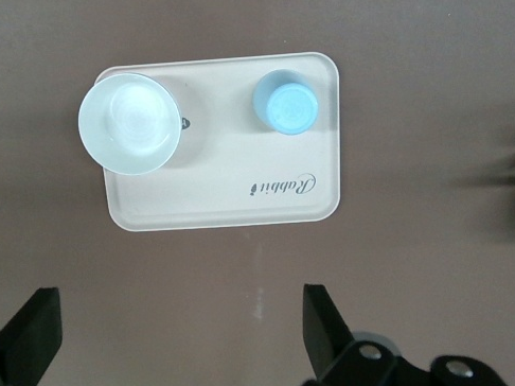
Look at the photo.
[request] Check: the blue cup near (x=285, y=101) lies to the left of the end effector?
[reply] No
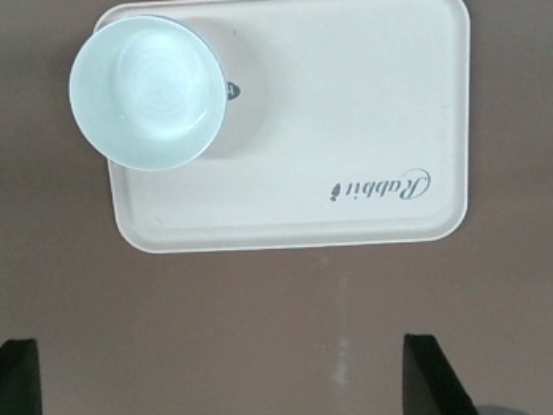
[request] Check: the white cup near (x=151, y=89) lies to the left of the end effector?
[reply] Yes
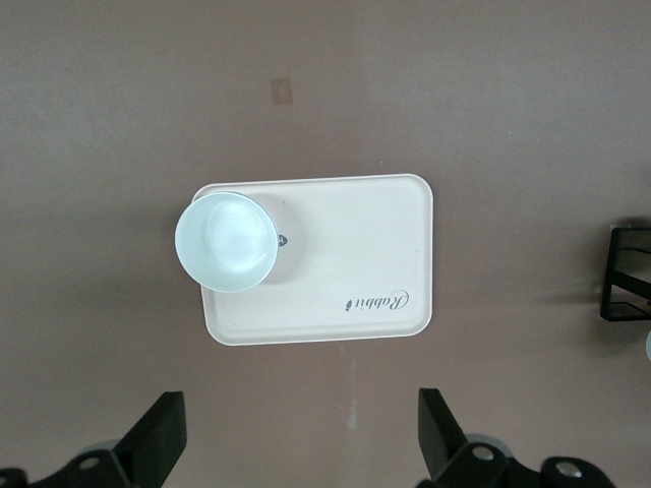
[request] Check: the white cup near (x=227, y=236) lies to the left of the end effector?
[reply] Yes
